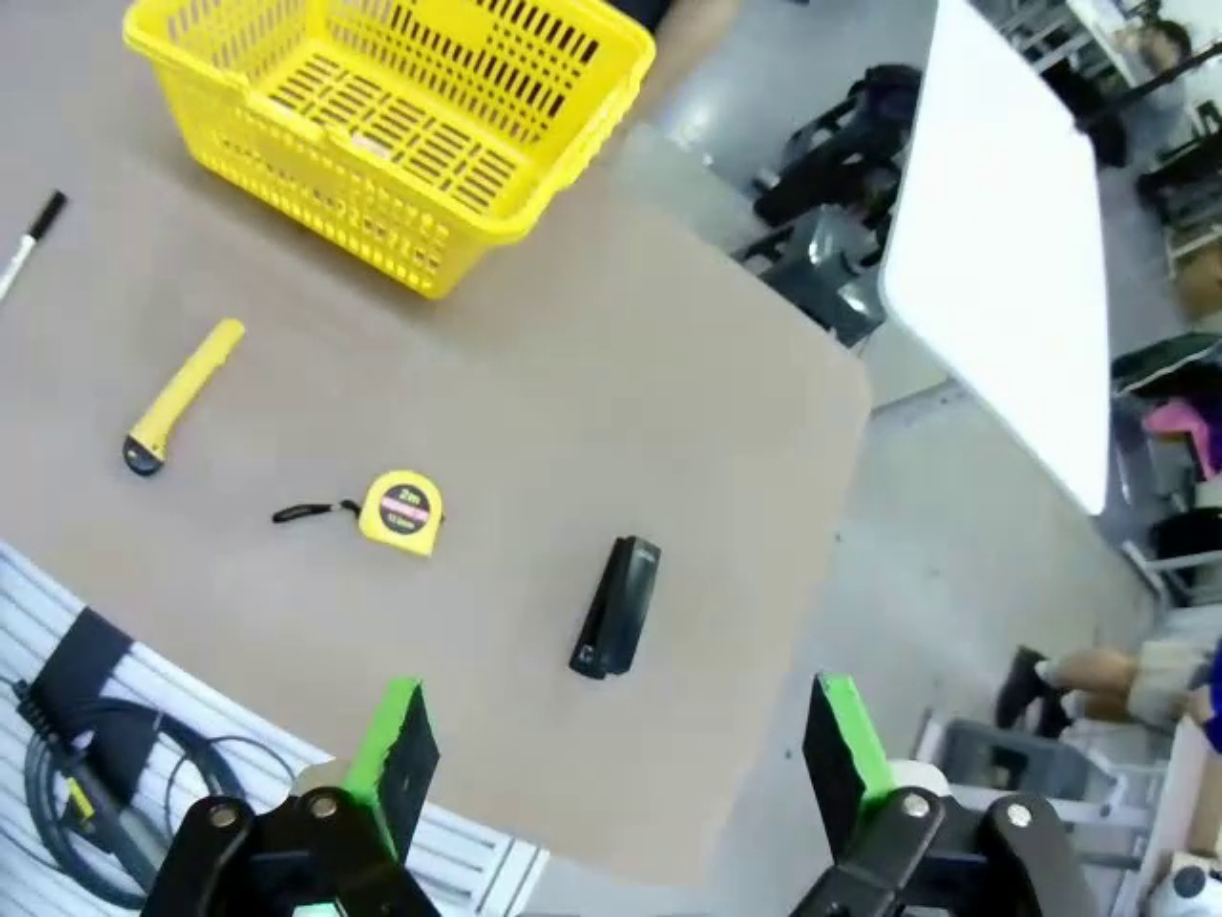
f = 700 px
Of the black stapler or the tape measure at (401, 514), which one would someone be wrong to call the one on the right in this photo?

The tape measure.

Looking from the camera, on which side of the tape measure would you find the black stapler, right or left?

Right.

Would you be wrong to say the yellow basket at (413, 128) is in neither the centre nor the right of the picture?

No.

